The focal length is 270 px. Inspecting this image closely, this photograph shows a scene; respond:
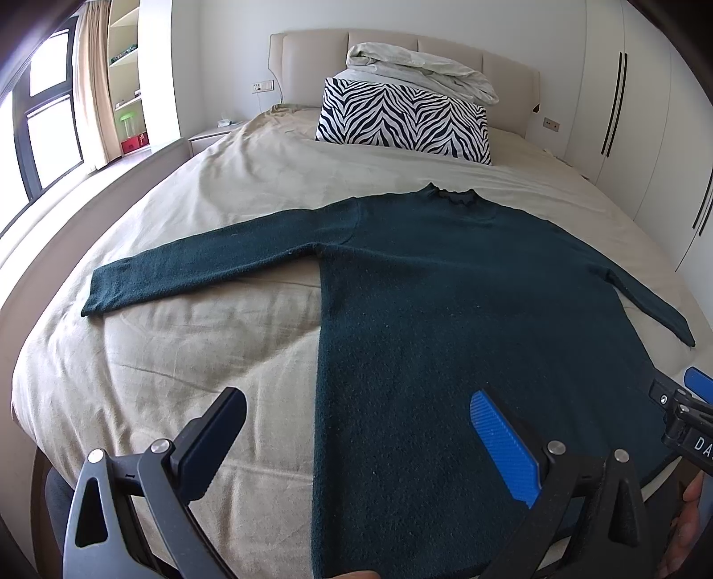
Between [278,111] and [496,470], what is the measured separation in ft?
5.90

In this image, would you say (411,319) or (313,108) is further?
(313,108)

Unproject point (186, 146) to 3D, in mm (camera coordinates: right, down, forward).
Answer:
(-1159, -1097, 1349)

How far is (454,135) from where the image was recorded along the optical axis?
725 millimetres

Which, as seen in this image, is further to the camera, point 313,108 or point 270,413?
point 313,108

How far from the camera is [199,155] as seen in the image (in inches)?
27.31

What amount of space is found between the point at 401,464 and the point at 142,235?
526mm

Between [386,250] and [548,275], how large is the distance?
0.830 ft

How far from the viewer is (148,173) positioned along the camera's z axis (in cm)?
109.2

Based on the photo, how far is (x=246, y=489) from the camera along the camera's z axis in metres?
0.16

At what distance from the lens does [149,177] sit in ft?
3.66

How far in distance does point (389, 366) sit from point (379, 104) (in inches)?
33.60

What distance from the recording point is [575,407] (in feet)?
0.68

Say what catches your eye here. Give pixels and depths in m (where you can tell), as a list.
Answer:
- dark teal long-sleeved sweater (446, 303): 0.298 m
- beige bedspread (178, 356): 0.229 m
- bundled white duvet (419, 67)
- zebra-print pillow (401, 120): 0.723 m

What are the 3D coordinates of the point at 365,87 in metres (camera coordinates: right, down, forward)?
(0.030, -0.732, 0.692)

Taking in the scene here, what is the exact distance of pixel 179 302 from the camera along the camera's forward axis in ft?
0.90

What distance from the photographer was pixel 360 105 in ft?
2.33

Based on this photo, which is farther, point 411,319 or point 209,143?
point 209,143
